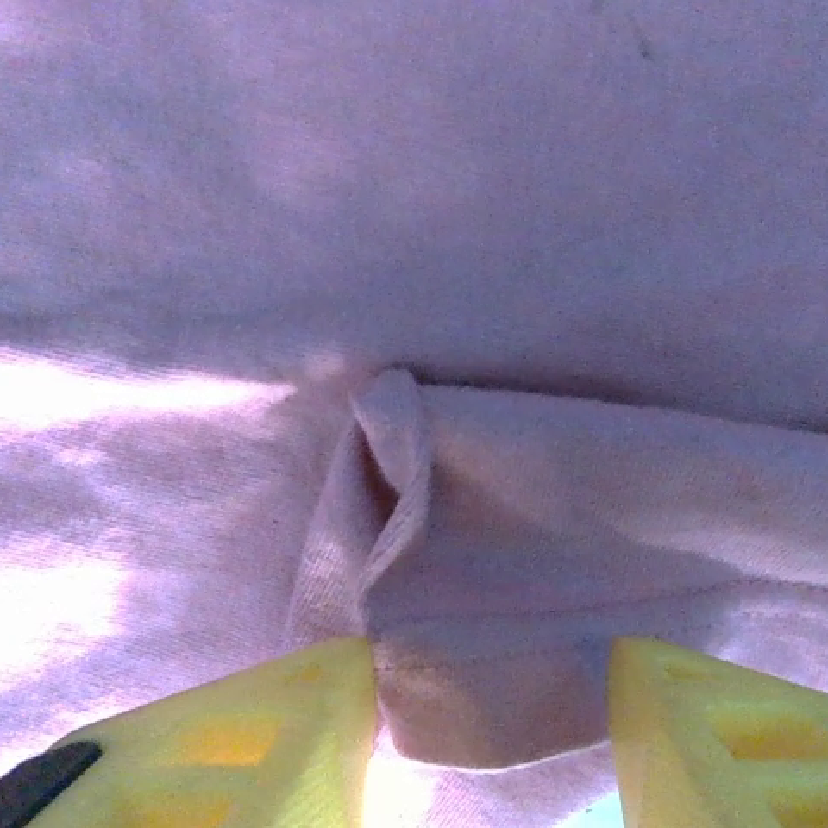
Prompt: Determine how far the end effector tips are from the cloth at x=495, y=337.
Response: Approximately 49 mm.

